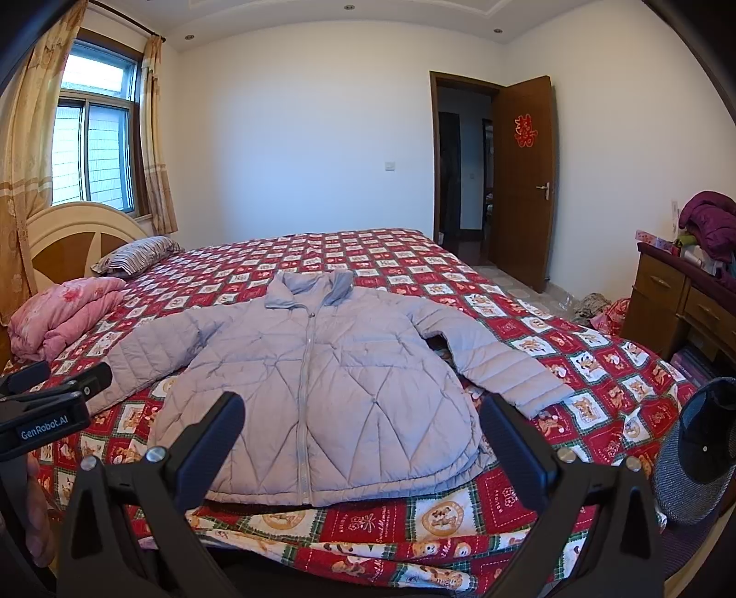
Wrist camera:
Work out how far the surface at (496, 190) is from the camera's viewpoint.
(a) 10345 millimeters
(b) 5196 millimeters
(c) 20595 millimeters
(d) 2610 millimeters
(d) 2610 millimeters
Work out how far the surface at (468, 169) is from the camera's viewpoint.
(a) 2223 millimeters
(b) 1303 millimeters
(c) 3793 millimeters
(c) 3793 millimeters
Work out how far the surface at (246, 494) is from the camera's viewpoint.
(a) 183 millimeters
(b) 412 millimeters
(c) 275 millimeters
(c) 275 millimeters
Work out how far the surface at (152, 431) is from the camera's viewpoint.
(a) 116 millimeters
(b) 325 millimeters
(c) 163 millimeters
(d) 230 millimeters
(b) 325 millimeters
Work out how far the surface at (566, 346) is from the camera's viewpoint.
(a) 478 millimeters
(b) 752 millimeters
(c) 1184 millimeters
(a) 478 millimeters
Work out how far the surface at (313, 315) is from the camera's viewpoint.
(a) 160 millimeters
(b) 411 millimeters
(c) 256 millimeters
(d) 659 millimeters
(d) 659 millimeters
